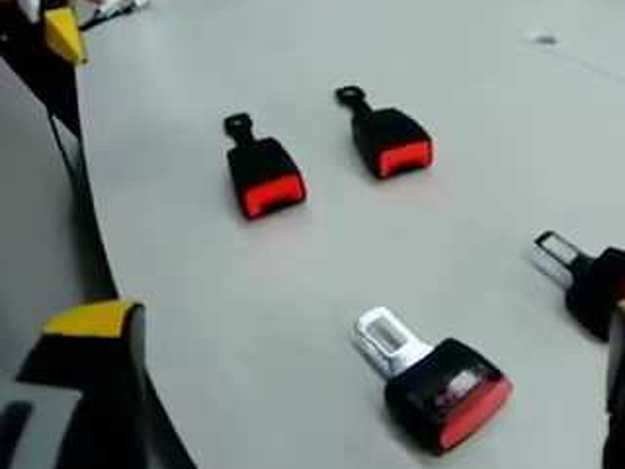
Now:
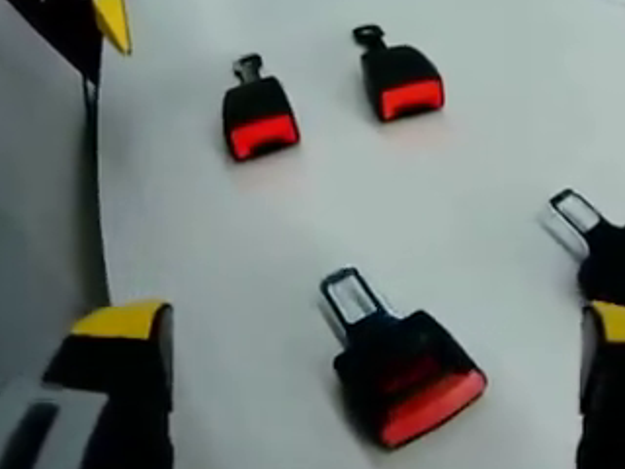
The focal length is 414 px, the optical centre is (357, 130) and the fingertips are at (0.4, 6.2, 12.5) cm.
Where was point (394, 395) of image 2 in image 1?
[443, 407]
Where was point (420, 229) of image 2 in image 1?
[428, 272]
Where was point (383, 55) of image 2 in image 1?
[371, 117]
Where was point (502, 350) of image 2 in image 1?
[516, 365]
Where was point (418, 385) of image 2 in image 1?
[460, 396]
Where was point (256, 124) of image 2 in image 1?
[266, 183]
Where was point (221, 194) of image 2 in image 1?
[238, 252]
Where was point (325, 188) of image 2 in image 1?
[335, 243]
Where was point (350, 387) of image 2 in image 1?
[397, 408]
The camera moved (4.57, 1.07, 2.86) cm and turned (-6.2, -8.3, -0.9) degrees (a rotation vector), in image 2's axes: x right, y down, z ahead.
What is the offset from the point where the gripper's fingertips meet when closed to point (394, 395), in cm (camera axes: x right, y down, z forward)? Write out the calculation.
Same point in image 1: (443, 407)
Lens distortion: too large to triangulate
Depth by eye ≈ 13.1 cm
Right of the camera ≈ 1.4 cm
Down from the camera ≈ 9.9 cm
Offset = (right, down, depth) - fingertips = (1.4, 9.9, 13.1) - (0.4, 6.2, 12.5) = (1.0, 3.7, 0.6) cm
Would closing now pinch that exact spot? no
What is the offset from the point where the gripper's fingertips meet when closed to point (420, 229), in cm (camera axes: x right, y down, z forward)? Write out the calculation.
Same point in image 1: (428, 272)
Lens distortion: small
With the camera's turn undone = (428, 272) rotated by (6.2, 8.3, 0.9) degrees = (487, 229)
Shift in x = 487 - 420 = 67 px
Pixels from centre = 487 - 357 = 130 px
Depth = (focal length * move right - pixels from centre * move ahead) / shift = (414 * 4.57 - 130 * 2.86) / 67 = (1891.98 - 371.8) / 67 = 1520.18 / 67 = 22.7 cm
Right of the camera ≈ 3.6 cm
Down from the camera ≈ 5.6 cm
Offset = (right, down, depth) - fingertips = (3.6, 5.6, 22.7) - (0.4, 6.2, 12.5) = (3.2, -0.6, 10.2) cm
Would closing now pinch that exact spot? no
